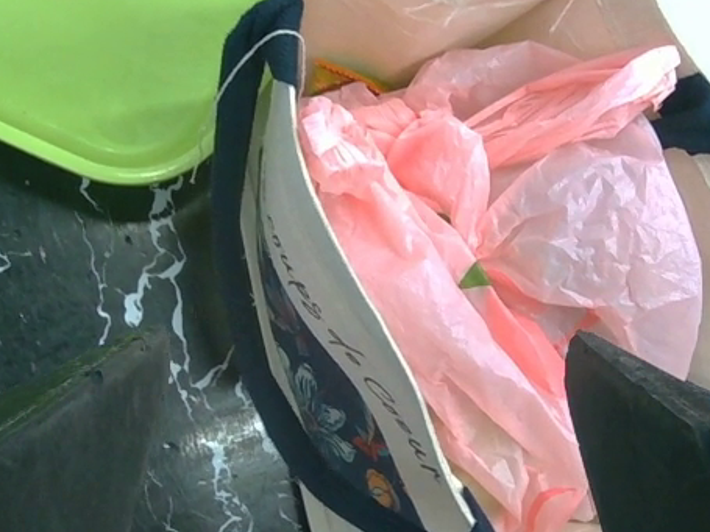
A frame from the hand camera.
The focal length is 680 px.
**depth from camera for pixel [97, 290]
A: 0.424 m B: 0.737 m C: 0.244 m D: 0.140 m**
A

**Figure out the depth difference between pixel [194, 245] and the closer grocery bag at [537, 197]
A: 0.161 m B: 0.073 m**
A

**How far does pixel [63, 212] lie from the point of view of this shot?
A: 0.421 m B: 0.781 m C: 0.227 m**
A

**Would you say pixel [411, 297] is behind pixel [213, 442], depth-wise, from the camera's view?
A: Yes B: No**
B

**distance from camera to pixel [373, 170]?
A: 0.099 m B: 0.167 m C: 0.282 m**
C

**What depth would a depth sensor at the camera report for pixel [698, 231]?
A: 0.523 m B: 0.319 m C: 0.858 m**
B

